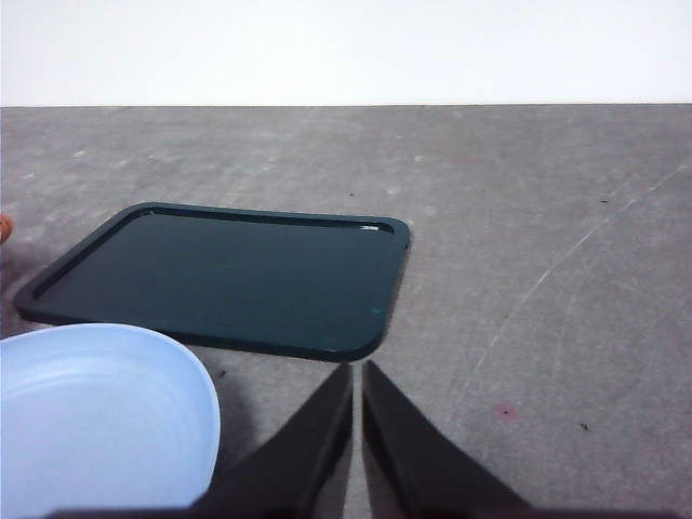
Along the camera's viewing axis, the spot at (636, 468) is 0.222 m out.
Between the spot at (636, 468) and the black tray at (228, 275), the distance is 0.273 m.
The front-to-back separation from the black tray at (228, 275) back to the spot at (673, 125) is 0.218 m.
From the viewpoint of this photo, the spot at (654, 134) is 0.558 m away.
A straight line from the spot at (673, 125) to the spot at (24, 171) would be 0.767 m long.
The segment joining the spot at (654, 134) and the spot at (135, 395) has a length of 0.584 m.
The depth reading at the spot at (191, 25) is 0.708 m.
